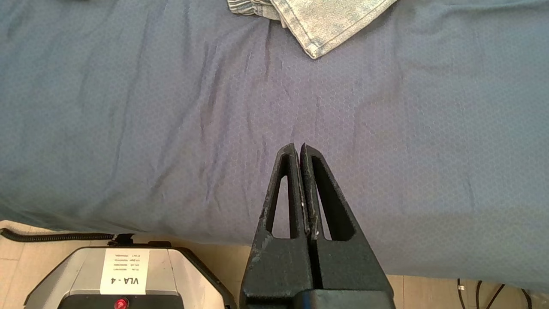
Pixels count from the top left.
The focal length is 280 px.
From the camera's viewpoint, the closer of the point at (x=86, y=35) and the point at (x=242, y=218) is the point at (x=242, y=218).
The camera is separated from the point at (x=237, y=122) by 31.5 cm.
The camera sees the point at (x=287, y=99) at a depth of 31.8 cm.
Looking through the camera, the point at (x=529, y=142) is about 28.9 cm away.
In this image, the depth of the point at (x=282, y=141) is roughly 30.8 cm.
